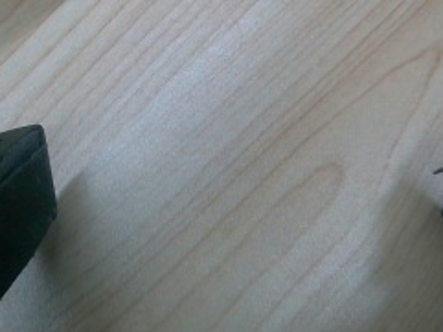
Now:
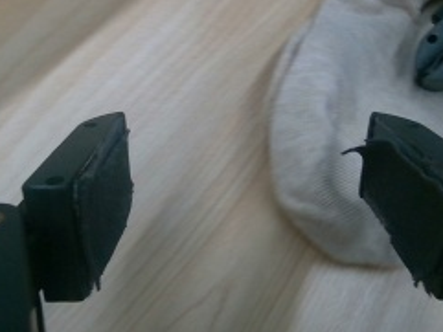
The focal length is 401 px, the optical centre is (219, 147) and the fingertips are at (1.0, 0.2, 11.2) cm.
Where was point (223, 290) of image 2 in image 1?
[437, 51]
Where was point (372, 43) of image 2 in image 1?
out of view
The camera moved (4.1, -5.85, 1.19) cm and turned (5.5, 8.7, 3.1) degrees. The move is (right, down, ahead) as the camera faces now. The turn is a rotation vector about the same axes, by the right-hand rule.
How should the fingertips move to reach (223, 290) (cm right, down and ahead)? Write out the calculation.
In image 1: (437, 51)
Lens distortion: small
Without the rotation = (437, 51) rotated by (-5.5, -8.7, -3.1) degrees = (357, 87)
Disparity in y = 87 − 290 = -203 px
Pixels from centre = 87 − 147 = -60 px
Depth = (focal length × move down − pixels from centre × move ahead) ÷ disparity = (401 × (-5.85) − (-60) × 1.19) ÷ (-203) = (-2345.85 − (-71.4)) ÷ (-203) = -2274.45 ÷ (-203) = 11.2 cm
Right of the camera = (x − centre x) × depth ÷ focal length = (223 − 219) × 11.2 ÷ 401 = 0.1 cm
Down from the camera = (y − centre y) × depth ÷ focal length = (290 − 147) × 11.2 ÷ 401 = 4.0 cm
From the fingertips = (right, down, depth) − fingertips = (0.1, 4.0, 11.2) − (1.0, 0.2, 11.2) = (-0.9, 3.8, 0.0) cm
Would closing now pinch that exact spot? no
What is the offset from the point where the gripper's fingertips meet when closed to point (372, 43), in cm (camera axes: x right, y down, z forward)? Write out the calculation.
In image 1: out of view, so can't triangulate
Estimated depth ≈ 15.1 cm
Right of the camera = (x − centre x) × depth ÷ focal length = (372 − 219) × 15.1 ÷ 401 = 5.8 cm
Down from the camera = (y − centre y) × depth ÷ focal length = (43 − 147) × 15.1 ÷ 401 = -3.9 cm
From the fingertips = (right, down, depth) − fingertips = (5.8, -3.9, 15.1) − (1.0, 0.2, 11.2) = (4.8, -4.1, 3.9) cm
Would closing now pinch that exact spot? no
